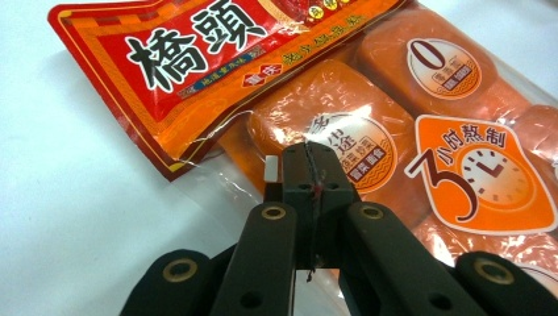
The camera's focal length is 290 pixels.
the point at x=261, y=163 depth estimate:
4.1 inches.
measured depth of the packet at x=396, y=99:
4.7 inches.
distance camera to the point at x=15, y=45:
5.6 inches.
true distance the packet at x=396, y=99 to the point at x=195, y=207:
3.8 inches.
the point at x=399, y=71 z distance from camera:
5.1 inches.
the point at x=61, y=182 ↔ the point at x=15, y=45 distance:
3.3 inches.
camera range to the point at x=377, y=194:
3.7 inches.
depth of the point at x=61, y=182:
4.6 inches.
